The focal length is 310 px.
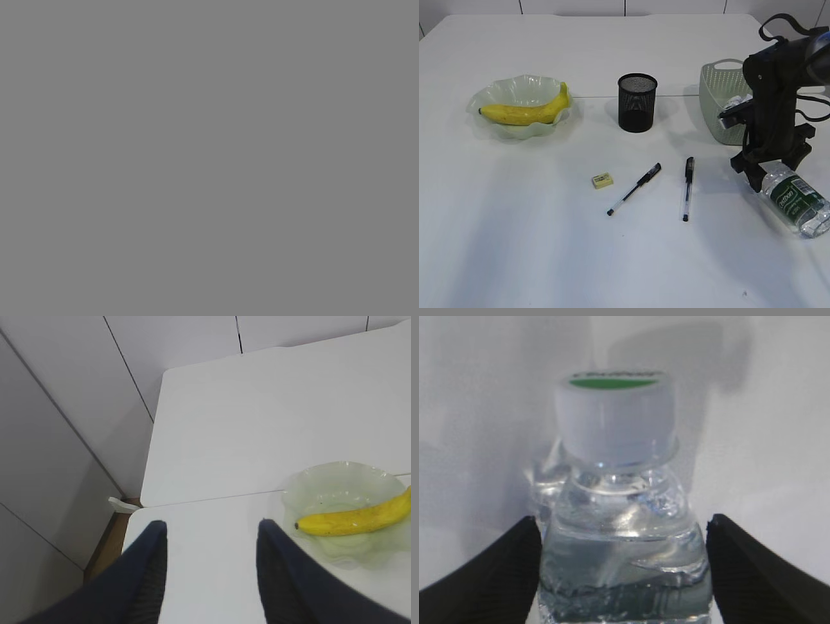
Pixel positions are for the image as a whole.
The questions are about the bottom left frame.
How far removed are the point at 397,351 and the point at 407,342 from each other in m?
0.053

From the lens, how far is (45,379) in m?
1.163

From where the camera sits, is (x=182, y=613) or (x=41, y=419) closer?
(x=182, y=613)

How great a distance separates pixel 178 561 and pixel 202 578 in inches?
2.30

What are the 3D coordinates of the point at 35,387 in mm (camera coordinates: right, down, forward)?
(-615, -257, 1150)

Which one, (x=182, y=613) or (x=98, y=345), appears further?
(x=98, y=345)

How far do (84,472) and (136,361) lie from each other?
550 mm

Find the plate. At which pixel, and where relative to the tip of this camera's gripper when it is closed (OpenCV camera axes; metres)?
(307, 488), offset (0.193, 0.025, 0.488)

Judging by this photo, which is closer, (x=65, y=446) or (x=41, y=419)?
(x=41, y=419)

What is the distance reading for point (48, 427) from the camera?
118.3 cm

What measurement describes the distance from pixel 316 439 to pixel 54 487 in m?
0.954

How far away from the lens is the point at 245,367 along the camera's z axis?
1004 mm

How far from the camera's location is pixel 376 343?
0.927 meters

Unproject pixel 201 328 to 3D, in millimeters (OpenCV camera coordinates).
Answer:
(-13, -415, 1006)

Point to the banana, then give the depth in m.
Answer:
(353,519), 0.542 m

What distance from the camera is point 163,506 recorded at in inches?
27.53

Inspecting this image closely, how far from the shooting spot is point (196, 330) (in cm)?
101.1

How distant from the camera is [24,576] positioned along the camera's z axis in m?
1.033

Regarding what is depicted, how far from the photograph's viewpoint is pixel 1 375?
3.339ft
